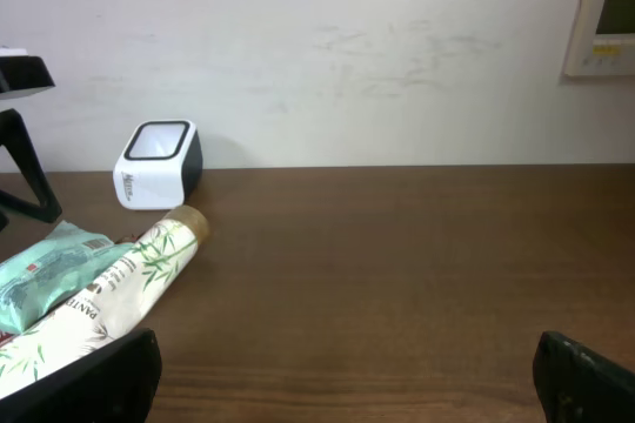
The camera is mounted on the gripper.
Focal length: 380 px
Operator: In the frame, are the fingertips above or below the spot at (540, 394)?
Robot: Above
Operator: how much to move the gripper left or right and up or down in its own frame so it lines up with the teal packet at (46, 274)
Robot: Left 238 millimeters, down 100 millimeters
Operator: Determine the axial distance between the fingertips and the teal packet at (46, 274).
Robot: 178 millimeters
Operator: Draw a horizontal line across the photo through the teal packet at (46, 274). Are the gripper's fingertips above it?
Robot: No
